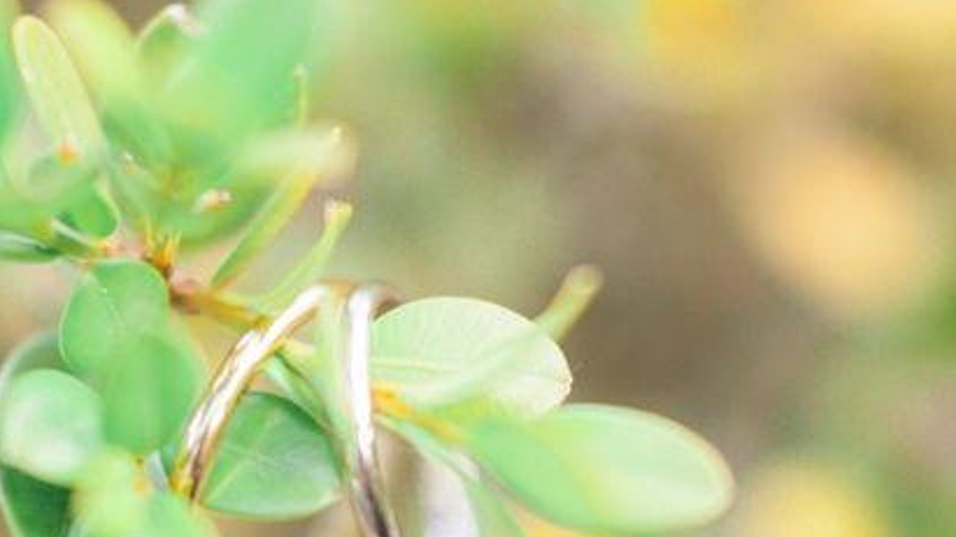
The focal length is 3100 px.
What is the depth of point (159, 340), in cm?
18.7
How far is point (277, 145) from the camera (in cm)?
19.4
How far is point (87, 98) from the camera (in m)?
0.20
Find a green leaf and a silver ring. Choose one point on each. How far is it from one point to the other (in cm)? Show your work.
Green leaf: at (605, 470), depth ≈ 18.6 cm
Silver ring: at (238, 384), depth ≈ 18.9 cm
Offset across the image ≈ 2.3 cm
Depth offset = 18.9 − 18.6 = 0.3 cm
Straight-line distance = √(offset across the image² + depth offset²) = √(2.3² + 0.3²) = 2.3 cm
